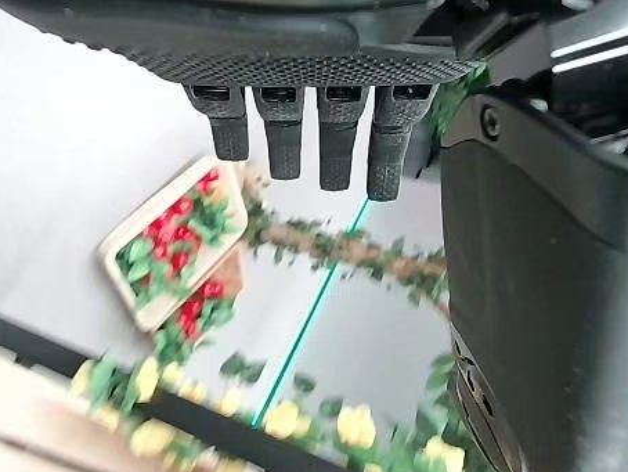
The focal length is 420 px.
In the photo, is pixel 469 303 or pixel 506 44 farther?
pixel 469 303

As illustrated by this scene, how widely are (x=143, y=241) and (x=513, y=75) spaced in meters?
1.074

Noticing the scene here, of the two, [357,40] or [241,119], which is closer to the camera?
[357,40]

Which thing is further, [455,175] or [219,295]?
[219,295]

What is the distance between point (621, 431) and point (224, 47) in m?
0.085

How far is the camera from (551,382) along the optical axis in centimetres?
7.2

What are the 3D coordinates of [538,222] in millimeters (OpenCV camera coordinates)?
(33, -2, 62)

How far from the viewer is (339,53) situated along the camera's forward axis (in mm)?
63

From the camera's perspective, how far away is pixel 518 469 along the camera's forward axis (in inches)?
3.53

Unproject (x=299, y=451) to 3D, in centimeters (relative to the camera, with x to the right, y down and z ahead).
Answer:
(-1.2, 17.2, 34.7)

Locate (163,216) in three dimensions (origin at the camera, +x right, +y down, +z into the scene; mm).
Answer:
(-394, -52, 1091)

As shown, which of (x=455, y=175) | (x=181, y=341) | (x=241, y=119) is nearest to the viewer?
(x=455, y=175)

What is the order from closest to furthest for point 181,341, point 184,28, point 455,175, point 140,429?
point 184,28, point 455,175, point 140,429, point 181,341

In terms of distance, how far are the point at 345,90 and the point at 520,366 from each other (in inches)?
3.34

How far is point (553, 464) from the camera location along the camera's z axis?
77 mm

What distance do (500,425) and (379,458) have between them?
27.6cm

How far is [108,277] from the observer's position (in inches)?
39.90

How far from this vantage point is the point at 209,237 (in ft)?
4.100

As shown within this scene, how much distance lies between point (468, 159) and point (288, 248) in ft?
4.483

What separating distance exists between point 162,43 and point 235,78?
0.030m

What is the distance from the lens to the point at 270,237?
4.743ft

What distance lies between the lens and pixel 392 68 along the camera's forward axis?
0.083 meters

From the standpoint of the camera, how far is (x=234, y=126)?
0.148 m
